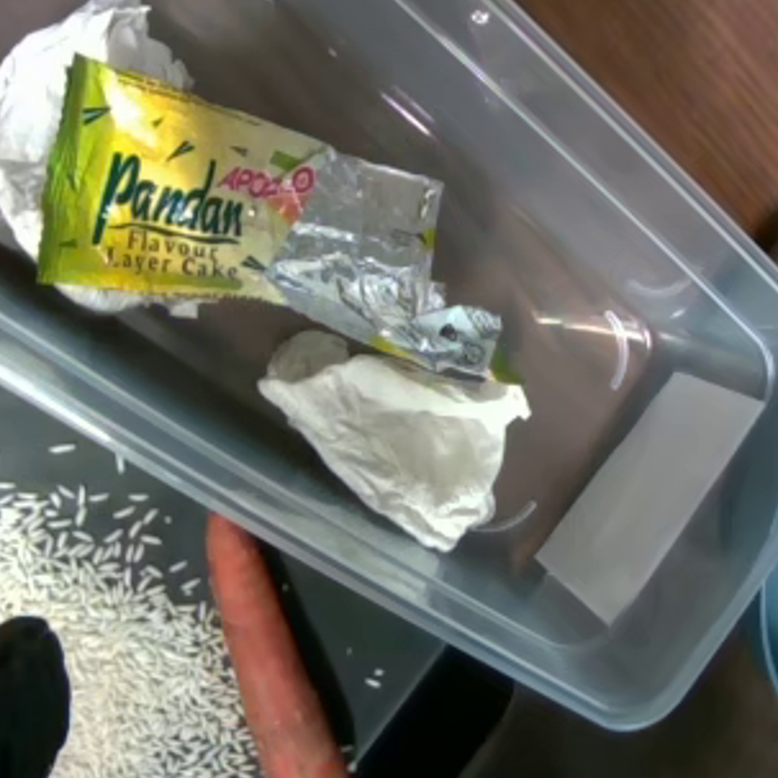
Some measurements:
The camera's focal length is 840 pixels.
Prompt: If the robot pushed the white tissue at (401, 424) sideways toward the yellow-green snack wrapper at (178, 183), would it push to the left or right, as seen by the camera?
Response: left

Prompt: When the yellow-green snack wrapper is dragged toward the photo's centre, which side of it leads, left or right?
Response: right

